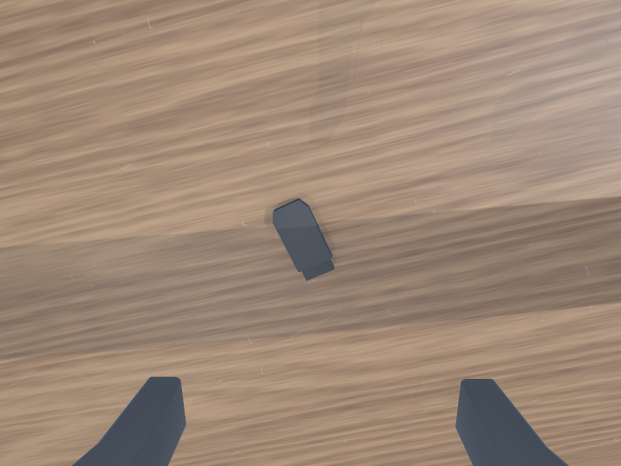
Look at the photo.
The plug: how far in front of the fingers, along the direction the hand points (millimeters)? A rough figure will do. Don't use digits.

one hundred nineteen millimetres

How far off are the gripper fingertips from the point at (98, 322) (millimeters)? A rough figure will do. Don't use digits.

one hundred ninety-seven millimetres

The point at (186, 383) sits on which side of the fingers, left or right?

left

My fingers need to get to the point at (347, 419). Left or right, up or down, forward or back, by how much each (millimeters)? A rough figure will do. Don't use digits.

twenty-one millimetres to the right, one hundred twenty-six millimetres down, one hundred thirty millimetres forward

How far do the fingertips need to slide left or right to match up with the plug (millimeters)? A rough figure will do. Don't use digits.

nine millimetres to the left

